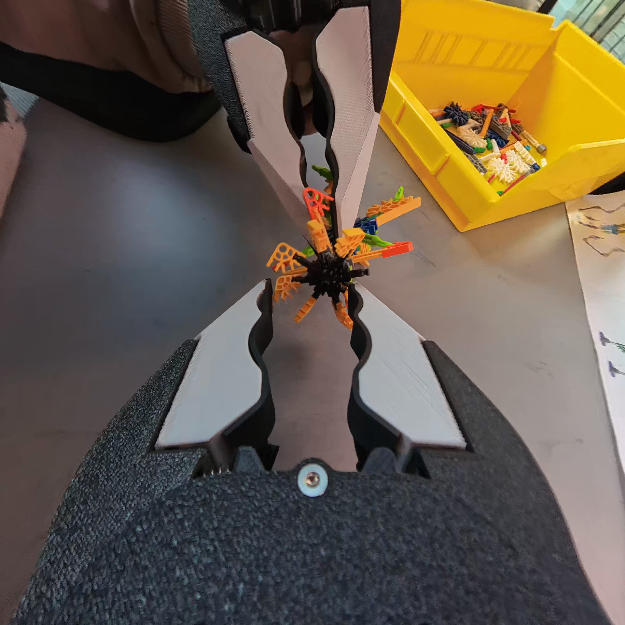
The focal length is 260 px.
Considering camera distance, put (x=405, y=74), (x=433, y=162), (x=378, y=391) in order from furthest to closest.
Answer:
(x=405, y=74) → (x=433, y=162) → (x=378, y=391)

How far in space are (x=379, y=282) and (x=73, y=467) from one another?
0.220m

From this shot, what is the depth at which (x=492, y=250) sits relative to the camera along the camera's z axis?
274 mm

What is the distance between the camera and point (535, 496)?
0.053 meters

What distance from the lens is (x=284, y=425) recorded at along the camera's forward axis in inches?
6.19

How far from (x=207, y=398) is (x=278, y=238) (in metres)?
0.164

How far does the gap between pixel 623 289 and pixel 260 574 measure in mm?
433

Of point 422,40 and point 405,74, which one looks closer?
point 422,40

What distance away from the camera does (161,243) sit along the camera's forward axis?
0.186 m

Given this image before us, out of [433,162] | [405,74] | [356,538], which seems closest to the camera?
[356,538]

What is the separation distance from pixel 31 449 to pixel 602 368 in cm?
41.6

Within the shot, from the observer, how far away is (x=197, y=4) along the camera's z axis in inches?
4.45

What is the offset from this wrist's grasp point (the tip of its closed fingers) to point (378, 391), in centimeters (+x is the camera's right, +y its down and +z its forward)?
(1.9, 3.7, -7.7)

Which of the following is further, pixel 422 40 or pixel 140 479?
pixel 422 40

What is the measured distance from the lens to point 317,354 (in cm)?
18.1

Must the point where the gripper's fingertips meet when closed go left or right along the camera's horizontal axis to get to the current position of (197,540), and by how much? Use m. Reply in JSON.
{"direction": "left", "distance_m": 0.019}

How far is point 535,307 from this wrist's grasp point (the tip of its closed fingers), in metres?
0.239

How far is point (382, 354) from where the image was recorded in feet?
0.288

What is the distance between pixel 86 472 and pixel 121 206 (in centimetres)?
19.5

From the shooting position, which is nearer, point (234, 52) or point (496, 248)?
point (234, 52)

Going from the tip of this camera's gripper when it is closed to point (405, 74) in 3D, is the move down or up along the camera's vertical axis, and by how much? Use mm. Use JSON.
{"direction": "up", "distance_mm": 256}

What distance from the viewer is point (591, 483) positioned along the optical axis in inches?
7.48

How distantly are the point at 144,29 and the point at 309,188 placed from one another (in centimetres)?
20.0

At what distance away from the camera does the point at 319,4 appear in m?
0.115

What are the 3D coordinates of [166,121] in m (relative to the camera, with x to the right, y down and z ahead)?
(-0.121, -0.159, 0.218)

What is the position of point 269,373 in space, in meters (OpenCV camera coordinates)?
(-0.027, 0.039, 0.168)

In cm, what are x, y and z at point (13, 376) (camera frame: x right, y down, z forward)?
(-15.4, 3.3, 13.5)
